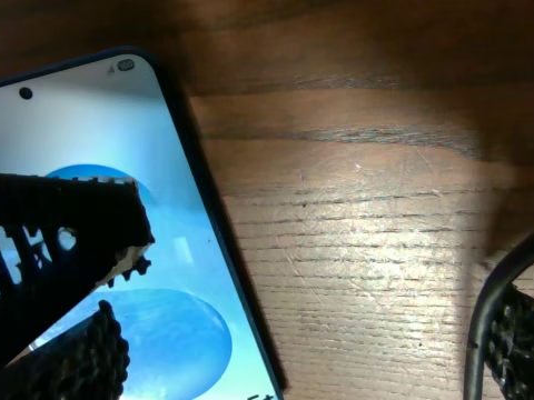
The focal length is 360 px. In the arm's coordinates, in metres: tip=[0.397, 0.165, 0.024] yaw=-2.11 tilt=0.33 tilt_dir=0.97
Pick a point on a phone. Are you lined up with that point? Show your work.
Phone: pixel (83, 120)
Where the gripper would land: (321, 264)
Gap right in the image ≈ -0.082 m
Gap up in the image ≈ 0.045 m
Image right, in the arm's axes = (cos(yaw), sin(yaw)) = (cos(-2.11), sin(-2.11)) = (-0.513, -0.858)
Image up, in the arm's axes = (-sin(yaw), cos(yaw)) = (0.858, -0.513)
Move = gap right × image right + gap up × image up = -0.082 × (-0.513, -0.858) + 0.045 × (0.858, -0.513) = (0.081, 0.047) m
Goal = tip + move = (0.397, 0.165) + (0.081, 0.047) = (0.478, 0.212) m
Distance to move = √(0.081² + 0.047²) = 0.094 m
Lined up (within 0.02 m)? 0.094 ≥ 0.02, so no
